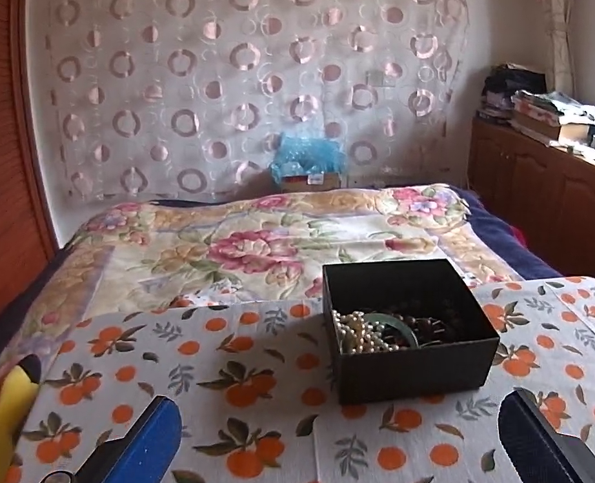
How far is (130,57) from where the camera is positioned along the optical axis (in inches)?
69.08

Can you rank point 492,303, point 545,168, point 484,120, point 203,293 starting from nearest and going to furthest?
1. point 492,303
2. point 203,293
3. point 545,168
4. point 484,120

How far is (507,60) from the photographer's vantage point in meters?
1.945

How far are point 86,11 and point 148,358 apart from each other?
2.061 metres

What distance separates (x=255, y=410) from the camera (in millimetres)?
291

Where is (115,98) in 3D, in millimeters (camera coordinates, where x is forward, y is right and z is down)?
(1835, -957, -759)

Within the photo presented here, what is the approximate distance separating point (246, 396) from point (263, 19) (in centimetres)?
193.6

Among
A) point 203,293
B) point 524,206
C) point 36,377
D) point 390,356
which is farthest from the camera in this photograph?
point 524,206

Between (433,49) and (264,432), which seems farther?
(433,49)

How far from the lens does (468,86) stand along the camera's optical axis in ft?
6.609

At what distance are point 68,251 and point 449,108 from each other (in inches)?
78.26

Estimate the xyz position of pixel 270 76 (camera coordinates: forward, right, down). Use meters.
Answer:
(1.922, -0.152, -0.851)

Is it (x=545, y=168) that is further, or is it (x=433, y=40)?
(x=433, y=40)

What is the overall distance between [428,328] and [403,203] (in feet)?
3.755

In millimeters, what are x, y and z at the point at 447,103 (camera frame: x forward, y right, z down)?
(2035, 819, -798)

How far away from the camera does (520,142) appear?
1.706 m

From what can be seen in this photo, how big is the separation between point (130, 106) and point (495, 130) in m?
1.924

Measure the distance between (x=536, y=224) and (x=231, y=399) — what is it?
1.797 metres

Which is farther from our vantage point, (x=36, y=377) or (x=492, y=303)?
(x=36, y=377)

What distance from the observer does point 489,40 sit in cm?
190.0

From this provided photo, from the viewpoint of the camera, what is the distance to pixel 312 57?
190.4 cm

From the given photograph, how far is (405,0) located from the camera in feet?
5.821

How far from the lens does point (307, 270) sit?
103.2 centimetres
